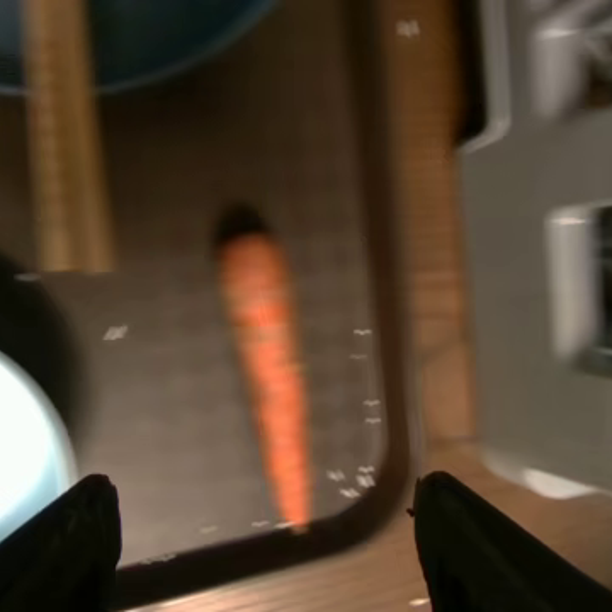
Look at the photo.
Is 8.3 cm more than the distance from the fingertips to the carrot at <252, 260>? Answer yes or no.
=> no
